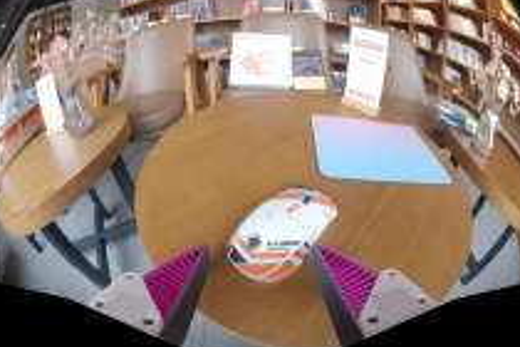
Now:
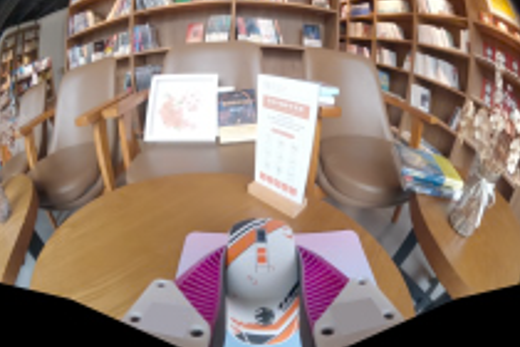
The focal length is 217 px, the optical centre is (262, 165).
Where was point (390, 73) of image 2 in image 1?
[425, 55]
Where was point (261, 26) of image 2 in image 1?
[312, 3]
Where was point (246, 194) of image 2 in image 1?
[339, 104]
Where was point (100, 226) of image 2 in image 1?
[232, 114]
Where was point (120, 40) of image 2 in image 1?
[177, 11]
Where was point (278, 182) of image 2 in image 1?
[362, 93]
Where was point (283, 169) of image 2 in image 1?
[366, 84]
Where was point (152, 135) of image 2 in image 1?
[235, 79]
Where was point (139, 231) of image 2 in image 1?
[271, 114]
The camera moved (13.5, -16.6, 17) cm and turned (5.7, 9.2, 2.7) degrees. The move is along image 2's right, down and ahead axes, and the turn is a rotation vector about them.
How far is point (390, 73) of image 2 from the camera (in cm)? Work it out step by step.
Same point in image 1: (425, 55)
Lens distortion: too large to triangulate
Depth: about 235.8 cm
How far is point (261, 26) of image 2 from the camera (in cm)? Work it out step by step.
Same point in image 1: (312, 3)
Lens distortion: too large to triangulate
Depth: about 143.5 cm
